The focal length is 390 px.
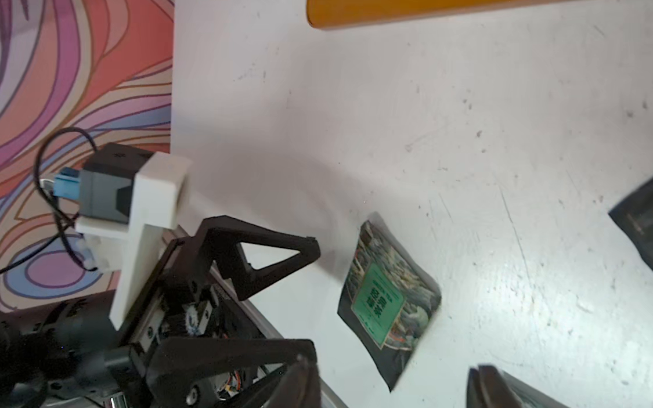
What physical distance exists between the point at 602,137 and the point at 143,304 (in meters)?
0.26

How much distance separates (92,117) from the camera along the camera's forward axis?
679 millimetres

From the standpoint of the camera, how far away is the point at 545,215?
0.589ft

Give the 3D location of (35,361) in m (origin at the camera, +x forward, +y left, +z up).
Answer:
(0.266, 0.160, -0.081)

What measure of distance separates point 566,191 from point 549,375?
8.7 centimetres

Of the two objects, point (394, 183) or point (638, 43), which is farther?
point (394, 183)

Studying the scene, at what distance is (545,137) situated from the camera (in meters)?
0.17

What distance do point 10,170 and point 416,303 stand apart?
64.9 centimetres

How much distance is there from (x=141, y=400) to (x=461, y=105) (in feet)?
0.76

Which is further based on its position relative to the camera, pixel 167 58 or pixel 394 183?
pixel 167 58

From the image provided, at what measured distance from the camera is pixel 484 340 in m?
0.22

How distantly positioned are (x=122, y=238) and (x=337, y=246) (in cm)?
15.1

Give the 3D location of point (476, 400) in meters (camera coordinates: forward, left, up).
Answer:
(0.082, -0.033, -0.039)

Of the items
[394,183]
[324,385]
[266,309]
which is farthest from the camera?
[266,309]

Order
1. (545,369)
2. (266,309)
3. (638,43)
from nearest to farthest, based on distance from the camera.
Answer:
1. (638,43)
2. (545,369)
3. (266,309)

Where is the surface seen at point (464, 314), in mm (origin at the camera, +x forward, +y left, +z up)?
(227, -83, -61)

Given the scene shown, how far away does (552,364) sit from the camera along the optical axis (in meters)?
0.18

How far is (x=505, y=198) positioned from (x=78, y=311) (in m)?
0.26

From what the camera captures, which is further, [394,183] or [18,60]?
[18,60]

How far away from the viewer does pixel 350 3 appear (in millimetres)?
276

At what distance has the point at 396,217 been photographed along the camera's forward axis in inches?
10.58

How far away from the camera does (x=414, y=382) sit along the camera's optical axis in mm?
265

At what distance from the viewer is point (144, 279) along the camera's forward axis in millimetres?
267
